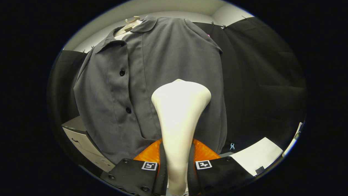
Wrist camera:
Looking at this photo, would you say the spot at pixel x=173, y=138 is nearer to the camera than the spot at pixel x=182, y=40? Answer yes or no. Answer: Yes.
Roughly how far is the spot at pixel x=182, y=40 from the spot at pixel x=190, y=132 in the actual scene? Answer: 9.0 inches.
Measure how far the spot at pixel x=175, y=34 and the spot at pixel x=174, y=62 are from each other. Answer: 4.0 inches.
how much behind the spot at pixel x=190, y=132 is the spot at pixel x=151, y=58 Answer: 3.1 inches.
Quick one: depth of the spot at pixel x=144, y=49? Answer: 7.2 inches.
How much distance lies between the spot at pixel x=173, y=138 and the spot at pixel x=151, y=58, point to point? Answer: 7.5 inches.
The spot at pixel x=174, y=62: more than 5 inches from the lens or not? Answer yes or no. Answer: Yes.
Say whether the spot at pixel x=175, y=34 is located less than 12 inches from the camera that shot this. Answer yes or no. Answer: Yes.
